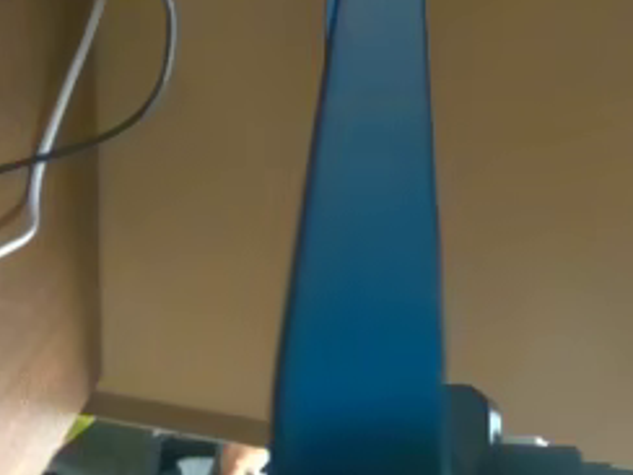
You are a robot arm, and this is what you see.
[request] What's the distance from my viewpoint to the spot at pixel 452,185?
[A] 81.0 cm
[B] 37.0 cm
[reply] [A]
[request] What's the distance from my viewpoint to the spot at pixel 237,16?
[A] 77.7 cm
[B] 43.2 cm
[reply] [A]
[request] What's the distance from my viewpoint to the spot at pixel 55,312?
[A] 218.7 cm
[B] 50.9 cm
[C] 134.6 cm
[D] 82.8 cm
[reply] [D]
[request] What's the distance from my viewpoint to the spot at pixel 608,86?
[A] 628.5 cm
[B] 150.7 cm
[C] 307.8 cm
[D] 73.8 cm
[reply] [D]
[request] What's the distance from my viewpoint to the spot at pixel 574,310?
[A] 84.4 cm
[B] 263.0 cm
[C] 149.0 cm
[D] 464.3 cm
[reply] [A]
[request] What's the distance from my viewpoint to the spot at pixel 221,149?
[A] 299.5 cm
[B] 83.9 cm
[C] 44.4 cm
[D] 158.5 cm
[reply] [B]
